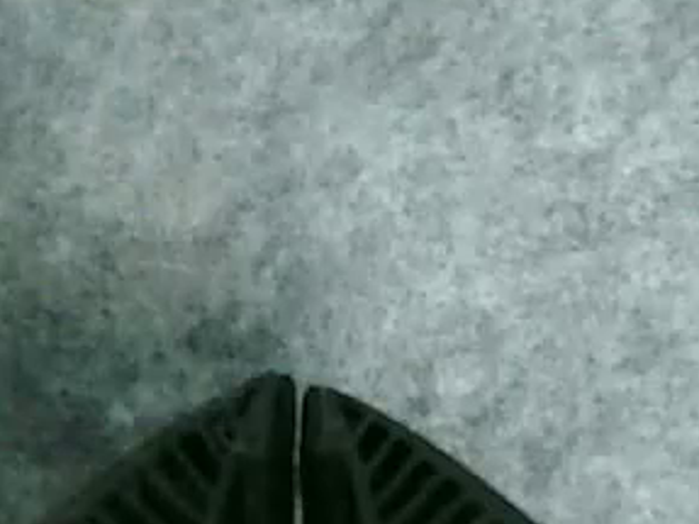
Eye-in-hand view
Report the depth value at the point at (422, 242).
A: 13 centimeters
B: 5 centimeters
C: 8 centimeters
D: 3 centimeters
A

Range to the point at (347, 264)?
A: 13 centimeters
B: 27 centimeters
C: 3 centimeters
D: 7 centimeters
A

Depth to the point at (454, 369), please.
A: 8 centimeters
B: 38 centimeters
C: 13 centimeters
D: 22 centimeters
C

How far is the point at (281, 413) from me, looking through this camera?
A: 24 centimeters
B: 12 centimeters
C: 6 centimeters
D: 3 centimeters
B

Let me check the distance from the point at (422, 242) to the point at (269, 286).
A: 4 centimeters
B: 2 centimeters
B

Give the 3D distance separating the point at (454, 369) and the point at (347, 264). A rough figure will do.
2 centimeters

